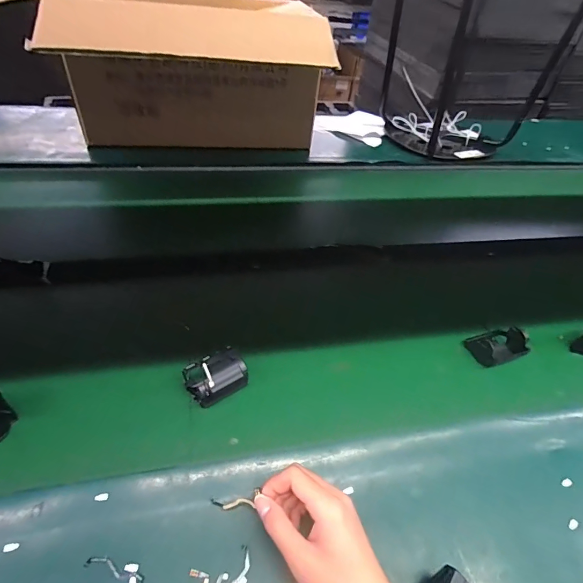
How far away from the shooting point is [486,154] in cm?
98.9

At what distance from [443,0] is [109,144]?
1.004 meters

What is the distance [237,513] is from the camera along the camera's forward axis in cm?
34.8

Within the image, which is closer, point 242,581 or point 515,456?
point 242,581

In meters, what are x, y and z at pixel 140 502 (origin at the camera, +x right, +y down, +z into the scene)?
(-0.144, 0.202, 0.341)

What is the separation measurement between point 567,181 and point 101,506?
3.799 ft

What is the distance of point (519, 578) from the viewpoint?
0.343 m

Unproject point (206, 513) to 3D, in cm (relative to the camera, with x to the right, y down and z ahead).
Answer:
(-8.2, 21.3, 34.3)

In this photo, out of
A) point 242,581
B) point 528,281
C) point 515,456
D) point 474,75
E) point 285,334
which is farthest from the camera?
point 474,75

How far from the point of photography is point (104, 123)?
30.26 inches

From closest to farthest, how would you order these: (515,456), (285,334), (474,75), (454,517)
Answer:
(454,517) < (515,456) < (285,334) < (474,75)

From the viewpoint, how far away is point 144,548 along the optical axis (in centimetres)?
32.0

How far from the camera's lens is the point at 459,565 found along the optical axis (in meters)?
0.346

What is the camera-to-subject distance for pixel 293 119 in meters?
0.864

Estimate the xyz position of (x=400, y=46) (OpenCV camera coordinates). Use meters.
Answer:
(0.345, -0.777, 1.195)

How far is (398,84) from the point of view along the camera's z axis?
1.233 m

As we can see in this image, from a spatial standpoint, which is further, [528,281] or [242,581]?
[528,281]

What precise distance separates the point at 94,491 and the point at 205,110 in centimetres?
74.9

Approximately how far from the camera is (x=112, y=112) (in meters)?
0.762

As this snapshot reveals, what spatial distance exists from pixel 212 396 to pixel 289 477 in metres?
0.138

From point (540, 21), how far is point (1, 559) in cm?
158.4

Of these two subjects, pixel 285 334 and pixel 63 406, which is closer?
pixel 63 406

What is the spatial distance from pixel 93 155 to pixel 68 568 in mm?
801
